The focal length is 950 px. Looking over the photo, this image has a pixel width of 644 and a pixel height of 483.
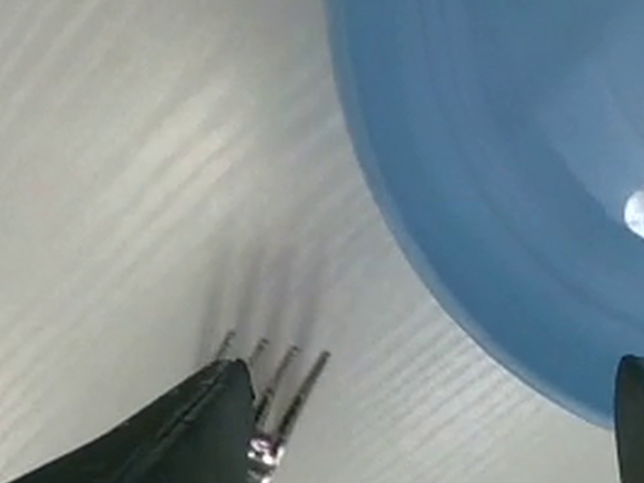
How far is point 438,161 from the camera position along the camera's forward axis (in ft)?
0.580

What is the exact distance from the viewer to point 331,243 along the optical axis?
199mm

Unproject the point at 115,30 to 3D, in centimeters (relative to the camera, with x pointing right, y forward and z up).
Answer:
(-3.8, 18.3, 3.9)

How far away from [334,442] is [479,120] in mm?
87

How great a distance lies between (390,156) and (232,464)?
0.192 feet

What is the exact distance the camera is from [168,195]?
19.7 cm

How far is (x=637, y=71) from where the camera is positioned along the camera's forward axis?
0.175 metres

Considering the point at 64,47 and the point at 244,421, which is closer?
the point at 244,421

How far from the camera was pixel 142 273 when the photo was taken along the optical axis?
207mm

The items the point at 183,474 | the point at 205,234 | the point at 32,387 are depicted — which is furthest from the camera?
the point at 32,387

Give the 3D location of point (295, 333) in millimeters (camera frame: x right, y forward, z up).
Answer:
(-5, 210, -20)

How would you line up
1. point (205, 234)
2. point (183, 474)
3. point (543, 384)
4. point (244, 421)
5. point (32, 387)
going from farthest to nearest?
point (32, 387) > point (205, 234) > point (543, 384) > point (244, 421) > point (183, 474)

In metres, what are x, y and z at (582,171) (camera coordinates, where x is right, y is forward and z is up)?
(0.052, 0.185, 0.014)

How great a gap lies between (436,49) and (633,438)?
7.9 centimetres

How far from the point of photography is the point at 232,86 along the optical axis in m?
0.185

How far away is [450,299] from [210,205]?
5.6cm

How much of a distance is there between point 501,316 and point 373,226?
34 mm

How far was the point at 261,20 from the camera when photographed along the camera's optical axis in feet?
0.587

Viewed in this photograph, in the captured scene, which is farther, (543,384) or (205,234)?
(205,234)

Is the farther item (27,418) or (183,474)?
(27,418)

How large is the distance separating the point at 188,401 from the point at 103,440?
0.016 meters

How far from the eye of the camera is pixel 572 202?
0.187 meters

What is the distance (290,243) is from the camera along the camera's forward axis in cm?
20.0
